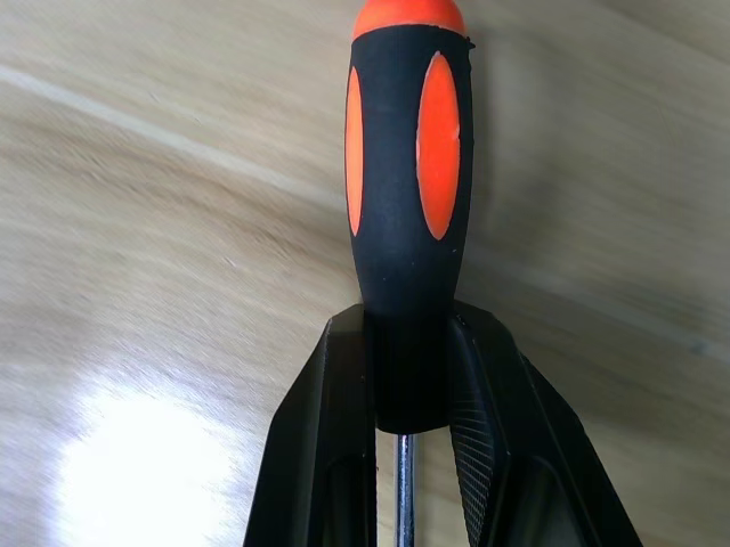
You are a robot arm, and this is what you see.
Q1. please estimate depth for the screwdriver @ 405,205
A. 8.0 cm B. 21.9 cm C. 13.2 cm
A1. A. 8.0 cm

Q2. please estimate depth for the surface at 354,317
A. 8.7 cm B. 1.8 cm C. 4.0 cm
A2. A. 8.7 cm

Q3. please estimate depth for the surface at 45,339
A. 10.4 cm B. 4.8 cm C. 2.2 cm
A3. A. 10.4 cm

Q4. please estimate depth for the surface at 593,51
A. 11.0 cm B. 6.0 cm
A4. A. 11.0 cm

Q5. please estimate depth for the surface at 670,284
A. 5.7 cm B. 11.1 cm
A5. B. 11.1 cm

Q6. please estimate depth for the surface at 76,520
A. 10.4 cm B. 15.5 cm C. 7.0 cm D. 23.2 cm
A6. A. 10.4 cm

